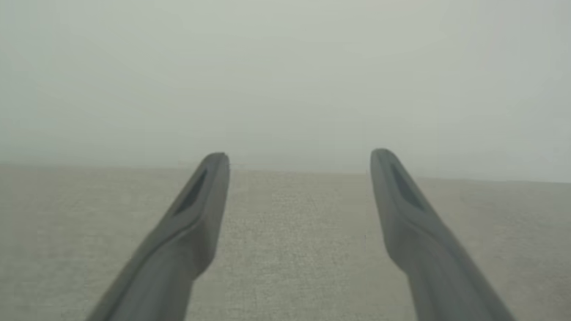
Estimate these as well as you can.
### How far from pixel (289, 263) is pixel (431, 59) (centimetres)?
Approximately 43.3 centimeters.

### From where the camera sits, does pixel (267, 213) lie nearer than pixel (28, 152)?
yes

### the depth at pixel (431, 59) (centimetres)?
56.3 centimeters from the camera.

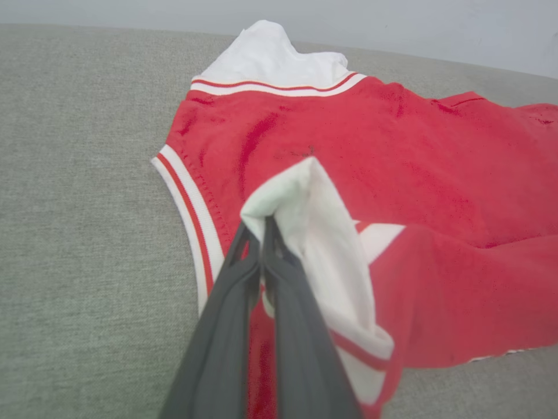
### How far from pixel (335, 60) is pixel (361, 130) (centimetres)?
Approximately 10.0 centimeters.

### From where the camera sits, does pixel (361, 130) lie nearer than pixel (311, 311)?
no

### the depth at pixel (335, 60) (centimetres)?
28.5 centimeters from the camera.

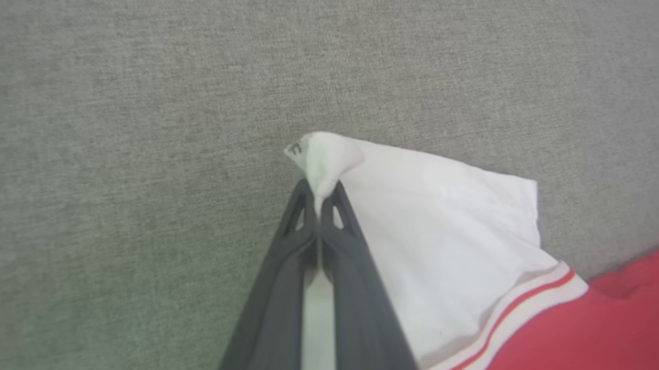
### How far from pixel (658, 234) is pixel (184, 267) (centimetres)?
Approximately 26.5 centimeters.

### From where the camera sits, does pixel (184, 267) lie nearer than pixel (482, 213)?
yes

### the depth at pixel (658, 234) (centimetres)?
18.9 centimeters from the camera.

